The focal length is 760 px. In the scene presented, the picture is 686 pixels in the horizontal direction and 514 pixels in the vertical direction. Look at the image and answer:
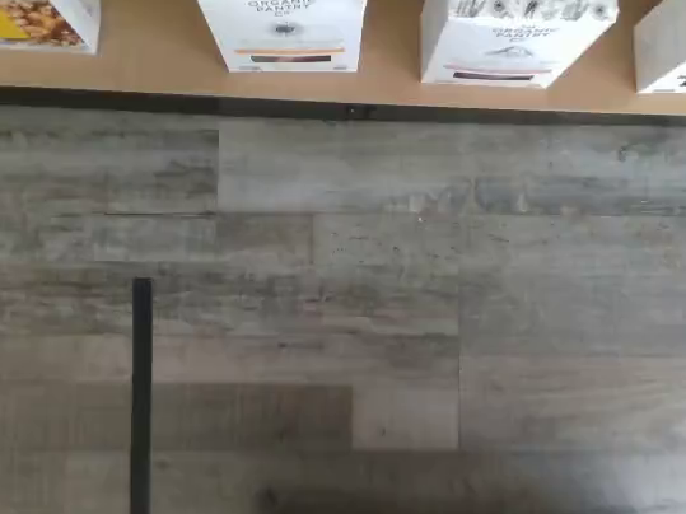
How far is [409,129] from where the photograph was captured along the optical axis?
789 mm

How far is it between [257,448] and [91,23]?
0.425m

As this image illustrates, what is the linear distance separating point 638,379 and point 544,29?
1.290 ft

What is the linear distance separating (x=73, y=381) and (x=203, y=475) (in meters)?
0.157

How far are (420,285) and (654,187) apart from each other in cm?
26.4

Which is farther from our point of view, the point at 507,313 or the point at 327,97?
the point at 507,313

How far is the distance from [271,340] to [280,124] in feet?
0.724

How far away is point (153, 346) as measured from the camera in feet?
2.526

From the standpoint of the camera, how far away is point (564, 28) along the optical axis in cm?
55.3

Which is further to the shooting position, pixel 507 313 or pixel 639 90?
pixel 507 313

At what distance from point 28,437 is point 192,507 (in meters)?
0.173

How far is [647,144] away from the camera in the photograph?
791 mm

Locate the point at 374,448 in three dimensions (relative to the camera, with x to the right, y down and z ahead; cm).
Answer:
(3.2, 19.0, 76.4)

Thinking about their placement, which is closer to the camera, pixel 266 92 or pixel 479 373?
pixel 266 92

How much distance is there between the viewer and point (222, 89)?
0.716 m

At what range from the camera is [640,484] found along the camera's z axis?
2.514 feet

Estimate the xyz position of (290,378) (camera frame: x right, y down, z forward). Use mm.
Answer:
(-52, 122, 769)

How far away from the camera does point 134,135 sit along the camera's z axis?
2.576ft

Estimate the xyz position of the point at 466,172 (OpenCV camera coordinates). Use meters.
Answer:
(0.127, -0.087, 0.787)

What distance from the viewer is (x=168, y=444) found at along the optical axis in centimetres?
76.4

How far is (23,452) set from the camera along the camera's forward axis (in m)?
0.762
